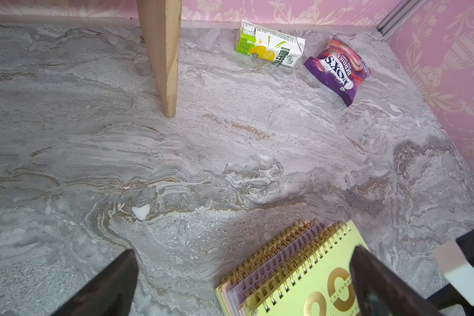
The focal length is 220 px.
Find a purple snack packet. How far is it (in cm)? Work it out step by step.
Position in the image: (338, 70)
Edge pixels: (321, 51), (359, 86)
Span in pixels = sqrt((359 - 321)^2 + (86 - 51)^2) = 52 px
Real span: about 11.4 cm
Depth = focal length * real span / span in pixels = 220 * 11.4 / 52 = 48.2 cm
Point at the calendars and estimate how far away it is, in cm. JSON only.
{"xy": [298, 299], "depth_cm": 20.9}
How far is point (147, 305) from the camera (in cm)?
24.7
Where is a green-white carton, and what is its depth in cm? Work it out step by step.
Position in the image: (268, 48)
Edge pixels: (239, 36), (301, 55)
Span in pixels = sqrt((301 - 239)^2 + (55 - 36)^2) = 65 px
Real span: about 13.3 cm
Depth = focal length * real span / span in pixels = 220 * 13.3 / 65 = 45.0 cm
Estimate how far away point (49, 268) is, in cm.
23.5
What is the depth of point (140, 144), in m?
0.318
